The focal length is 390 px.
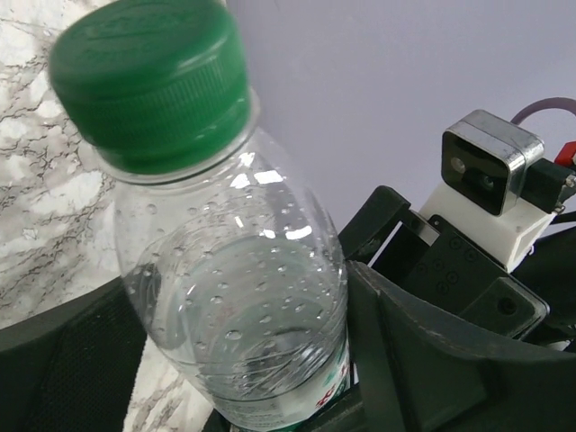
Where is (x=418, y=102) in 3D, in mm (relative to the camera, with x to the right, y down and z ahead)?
(219, -193, 676)

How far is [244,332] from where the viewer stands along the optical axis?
0.109m

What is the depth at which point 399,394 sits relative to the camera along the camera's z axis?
3.57 inches

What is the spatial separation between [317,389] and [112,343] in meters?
0.073

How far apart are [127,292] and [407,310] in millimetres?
76

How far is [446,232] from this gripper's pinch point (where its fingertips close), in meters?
0.122

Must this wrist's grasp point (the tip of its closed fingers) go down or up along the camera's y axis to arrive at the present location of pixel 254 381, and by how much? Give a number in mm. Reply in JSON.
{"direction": "down", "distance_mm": 31}

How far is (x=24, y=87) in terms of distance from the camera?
0.264 m

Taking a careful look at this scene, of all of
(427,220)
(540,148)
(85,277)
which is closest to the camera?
(540,148)

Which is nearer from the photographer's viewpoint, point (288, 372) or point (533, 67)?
point (288, 372)

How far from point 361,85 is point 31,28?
523 mm

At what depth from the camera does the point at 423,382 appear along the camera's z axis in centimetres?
7.7

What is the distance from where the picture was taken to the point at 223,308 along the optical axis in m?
0.104

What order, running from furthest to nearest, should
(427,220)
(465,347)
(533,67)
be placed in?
(533,67), (427,220), (465,347)

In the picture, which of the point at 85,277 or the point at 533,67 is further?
the point at 533,67

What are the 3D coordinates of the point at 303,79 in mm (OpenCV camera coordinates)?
(27, -243, 700)

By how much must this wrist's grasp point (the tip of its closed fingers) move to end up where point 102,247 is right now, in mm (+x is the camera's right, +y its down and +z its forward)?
(-140, 6, 168)

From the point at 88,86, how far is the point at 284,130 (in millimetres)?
685

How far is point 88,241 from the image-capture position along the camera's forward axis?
30.4 cm

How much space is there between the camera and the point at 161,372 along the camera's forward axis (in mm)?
370

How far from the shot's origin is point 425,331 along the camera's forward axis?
0.083m

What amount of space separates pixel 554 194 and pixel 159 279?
0.181 m

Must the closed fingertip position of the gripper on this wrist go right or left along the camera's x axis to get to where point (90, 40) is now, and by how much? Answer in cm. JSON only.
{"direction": "left", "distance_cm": 2.1}

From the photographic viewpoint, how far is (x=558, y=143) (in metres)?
0.653

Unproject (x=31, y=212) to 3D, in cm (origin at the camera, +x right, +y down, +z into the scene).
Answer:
(-17.7, -0.2, 25.8)

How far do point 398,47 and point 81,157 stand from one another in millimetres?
544

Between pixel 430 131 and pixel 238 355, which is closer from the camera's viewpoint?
pixel 238 355
